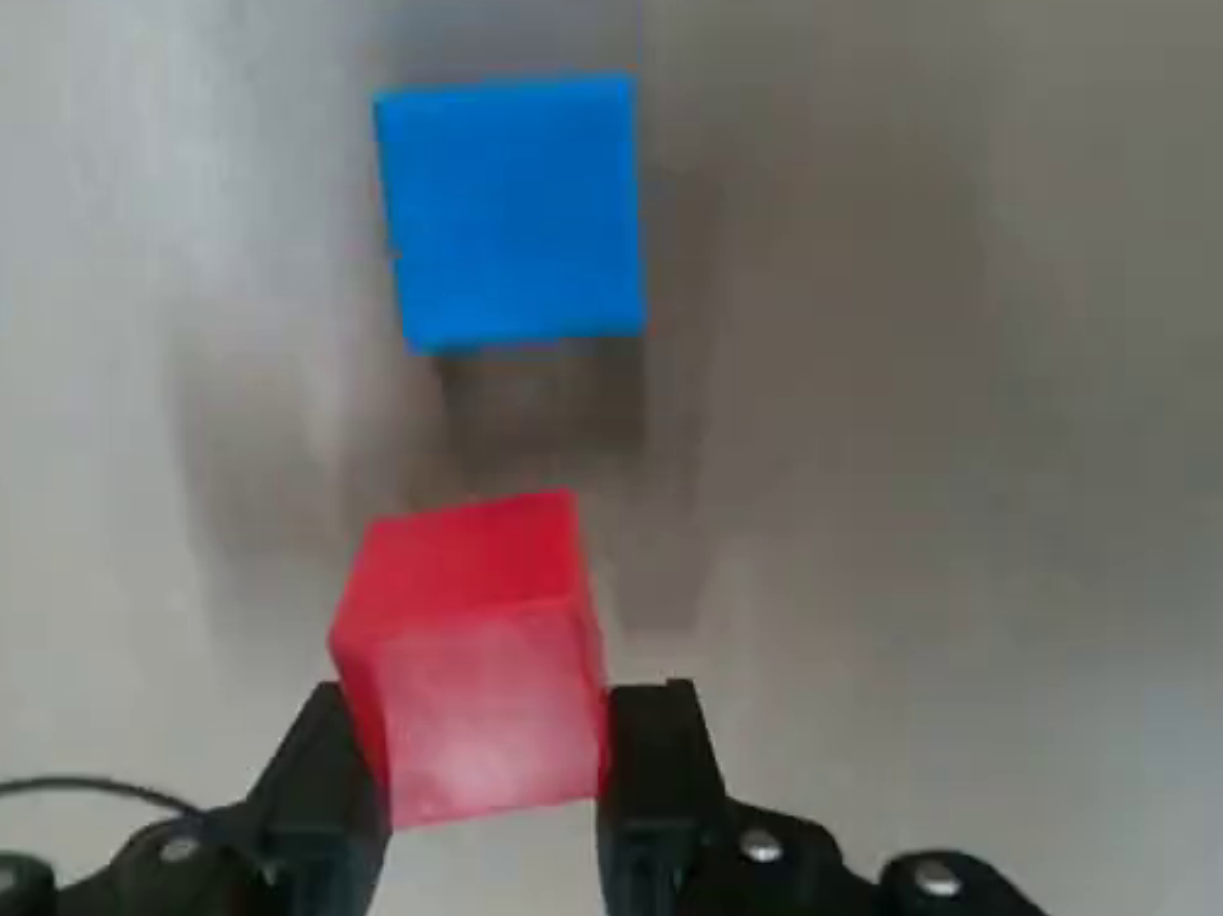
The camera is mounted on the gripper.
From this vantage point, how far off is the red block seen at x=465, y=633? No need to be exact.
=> 12 cm
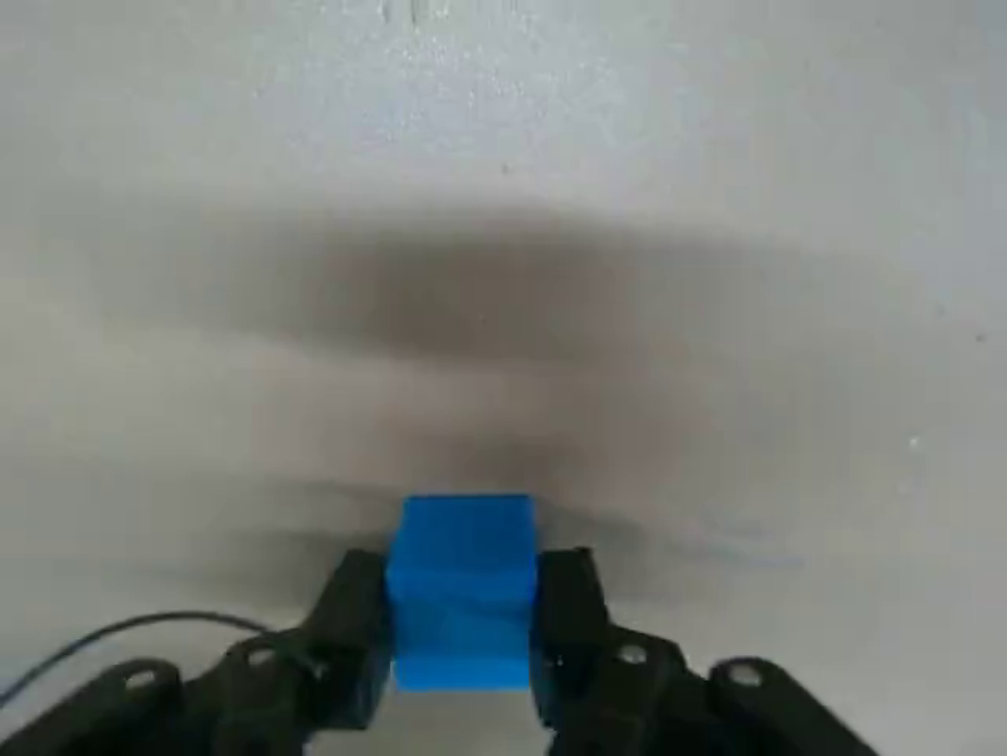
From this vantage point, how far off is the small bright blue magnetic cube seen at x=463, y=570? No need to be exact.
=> 13 cm
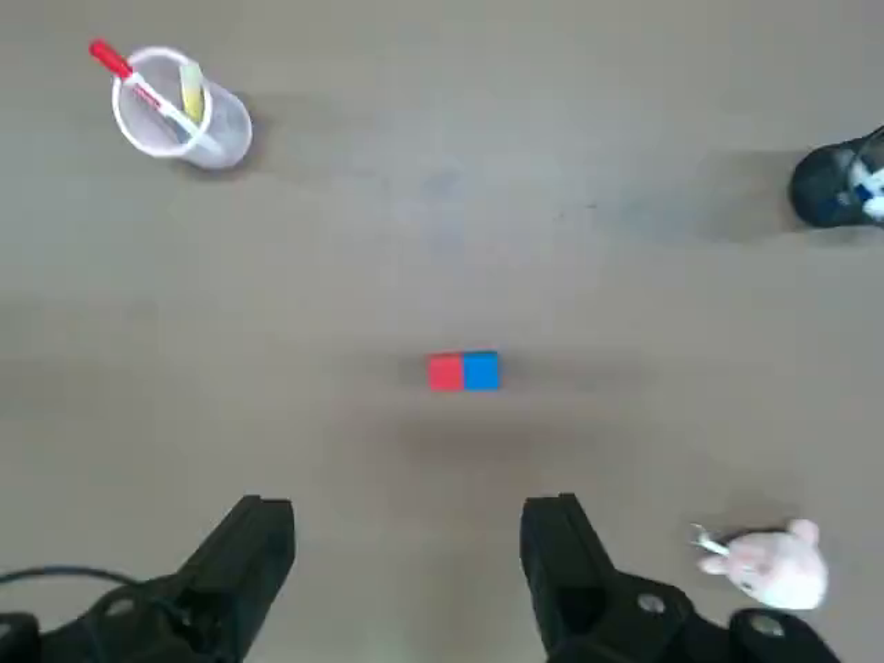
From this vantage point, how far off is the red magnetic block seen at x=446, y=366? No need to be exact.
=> 55 cm
